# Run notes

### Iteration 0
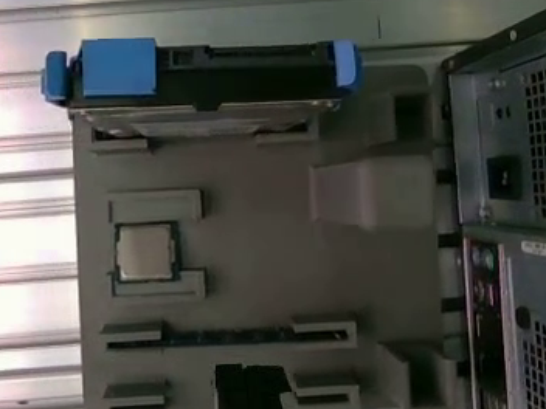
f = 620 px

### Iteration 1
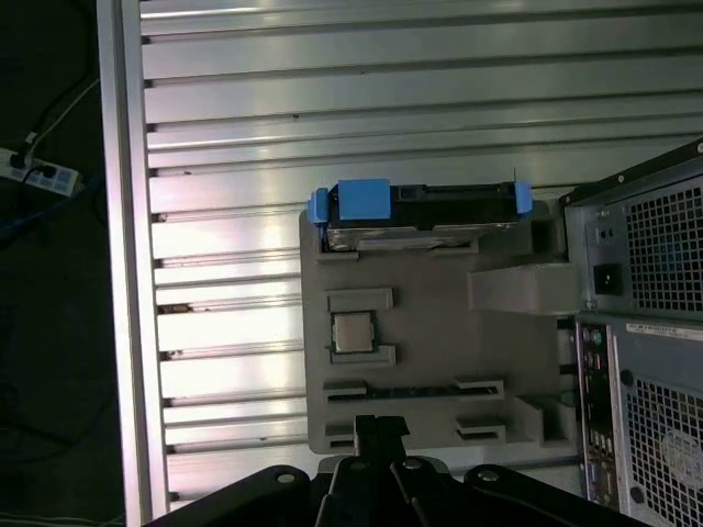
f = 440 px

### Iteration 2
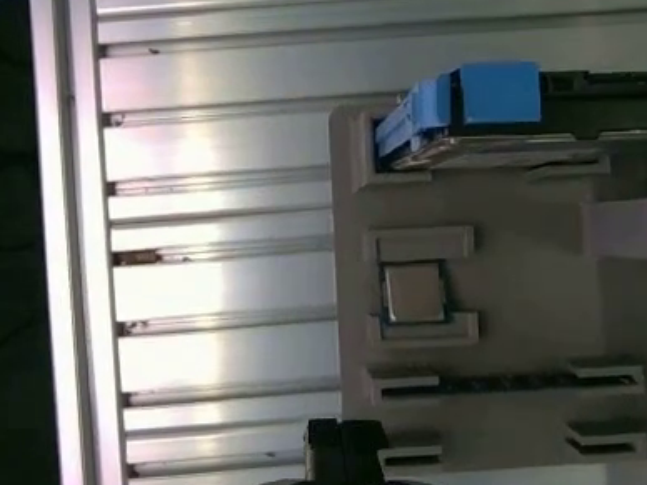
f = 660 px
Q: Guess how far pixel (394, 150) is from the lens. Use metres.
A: 0.30 m
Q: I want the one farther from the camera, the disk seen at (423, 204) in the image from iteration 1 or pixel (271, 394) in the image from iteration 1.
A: pixel (271, 394) in the image from iteration 1
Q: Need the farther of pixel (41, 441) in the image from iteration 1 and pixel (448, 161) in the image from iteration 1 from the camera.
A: pixel (41, 441) in the image from iteration 1
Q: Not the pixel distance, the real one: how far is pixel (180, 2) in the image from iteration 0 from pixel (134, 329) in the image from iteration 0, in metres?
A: 0.20 m
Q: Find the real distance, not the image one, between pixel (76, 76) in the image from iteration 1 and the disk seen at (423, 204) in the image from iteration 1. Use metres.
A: 1.38 m
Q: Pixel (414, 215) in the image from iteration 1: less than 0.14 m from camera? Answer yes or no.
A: no
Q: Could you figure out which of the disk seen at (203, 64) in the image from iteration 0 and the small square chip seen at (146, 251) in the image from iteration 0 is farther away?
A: the small square chip
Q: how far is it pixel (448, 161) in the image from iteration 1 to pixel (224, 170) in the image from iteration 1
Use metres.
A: 0.20 m
